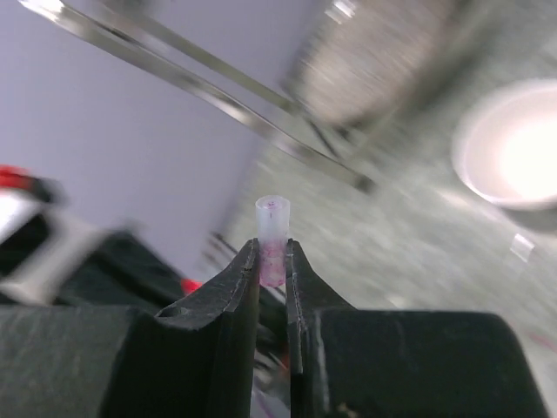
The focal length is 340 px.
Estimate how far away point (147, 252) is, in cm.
23.0
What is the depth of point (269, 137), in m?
0.401
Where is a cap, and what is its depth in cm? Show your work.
Pixel: (271, 219)
Endpoints: (258, 241), (286, 241)
Size in pixels = 286 − 258 = 28 px
Actual size ≈ 1.2 cm
Depth = focal length × actual size / size in pixels = 340 × 1.2 / 28 = 14.6 cm
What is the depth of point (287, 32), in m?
0.702
